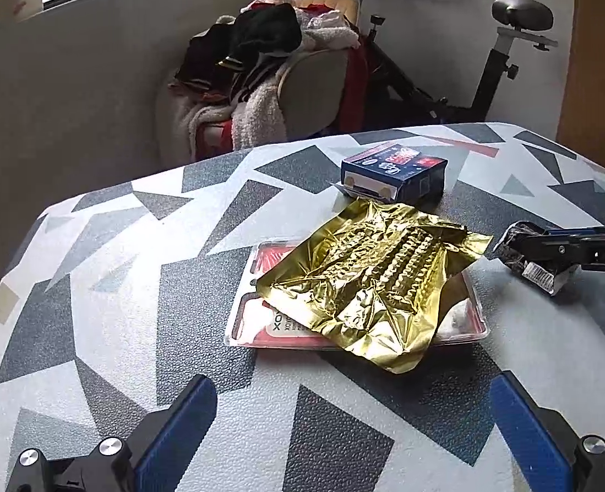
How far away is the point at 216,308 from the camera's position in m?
0.24

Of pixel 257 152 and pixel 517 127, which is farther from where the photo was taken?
pixel 517 127

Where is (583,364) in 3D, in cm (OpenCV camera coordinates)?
(18.2, 7.5, 15.4)

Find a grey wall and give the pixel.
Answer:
(50, 104)

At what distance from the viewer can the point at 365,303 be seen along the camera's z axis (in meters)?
0.19

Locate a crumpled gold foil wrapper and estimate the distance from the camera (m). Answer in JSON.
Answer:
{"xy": [375, 275], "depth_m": 0.197}

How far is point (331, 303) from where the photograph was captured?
0.20m

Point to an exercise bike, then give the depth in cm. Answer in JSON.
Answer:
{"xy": [491, 55], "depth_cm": 83.5}

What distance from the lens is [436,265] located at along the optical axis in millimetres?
199

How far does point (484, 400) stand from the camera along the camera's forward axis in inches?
6.12

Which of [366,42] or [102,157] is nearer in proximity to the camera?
[102,157]

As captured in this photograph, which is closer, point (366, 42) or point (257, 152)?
point (257, 152)

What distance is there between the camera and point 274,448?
0.505 ft

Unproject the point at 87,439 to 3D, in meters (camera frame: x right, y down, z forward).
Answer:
(-0.145, 0.117, 0.160)

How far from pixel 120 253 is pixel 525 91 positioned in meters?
1.30

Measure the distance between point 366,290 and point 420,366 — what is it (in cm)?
5.7

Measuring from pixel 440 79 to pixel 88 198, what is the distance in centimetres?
132.1

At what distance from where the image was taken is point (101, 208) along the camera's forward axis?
1.405ft

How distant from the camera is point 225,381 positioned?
0.19m

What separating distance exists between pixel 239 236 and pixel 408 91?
102.2 centimetres

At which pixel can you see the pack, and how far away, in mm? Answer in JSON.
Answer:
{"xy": [540, 272], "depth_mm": 207}

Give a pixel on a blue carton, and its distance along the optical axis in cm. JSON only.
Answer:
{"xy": [394, 176], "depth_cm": 30.2}
